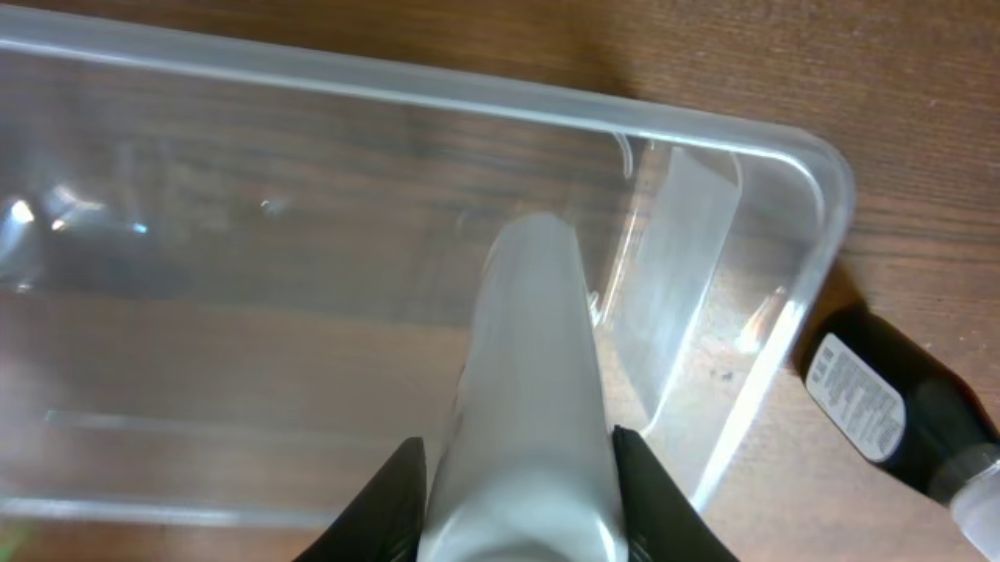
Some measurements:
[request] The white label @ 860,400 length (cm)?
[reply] around 5.2 centimeters
